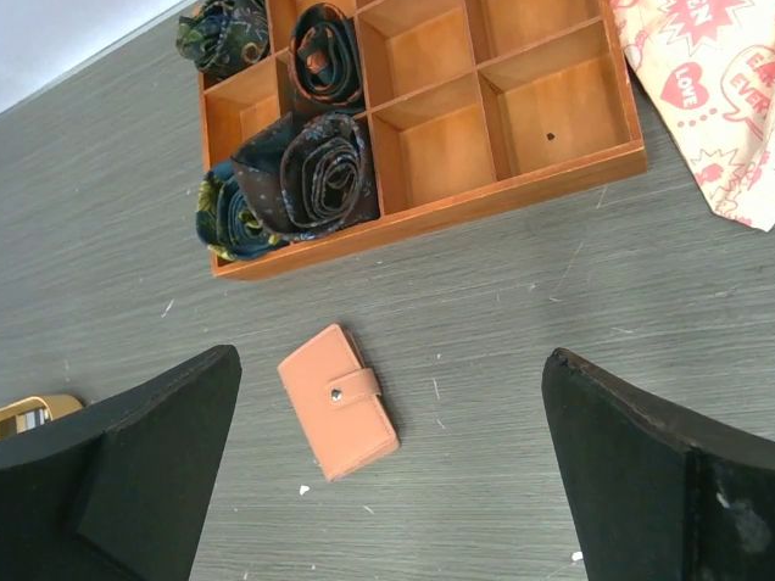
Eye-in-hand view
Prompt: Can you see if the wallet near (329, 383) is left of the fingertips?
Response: Yes.

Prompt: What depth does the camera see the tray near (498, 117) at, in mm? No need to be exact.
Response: 377 mm.

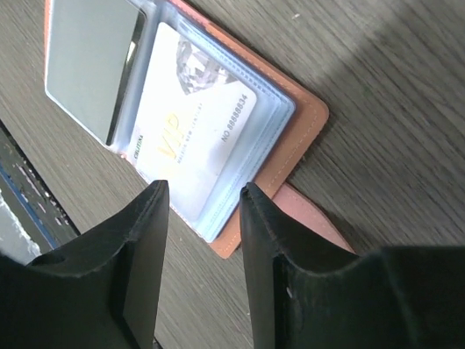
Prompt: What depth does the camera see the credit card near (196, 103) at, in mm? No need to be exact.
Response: 159 mm.

